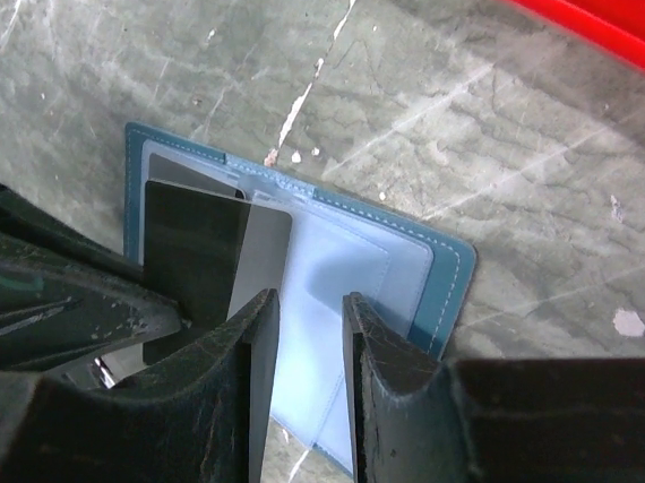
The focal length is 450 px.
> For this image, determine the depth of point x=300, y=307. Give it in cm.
17.3
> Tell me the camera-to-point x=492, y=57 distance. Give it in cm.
11.6
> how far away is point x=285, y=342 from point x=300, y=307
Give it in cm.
1.9
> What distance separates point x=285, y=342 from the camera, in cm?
18.1
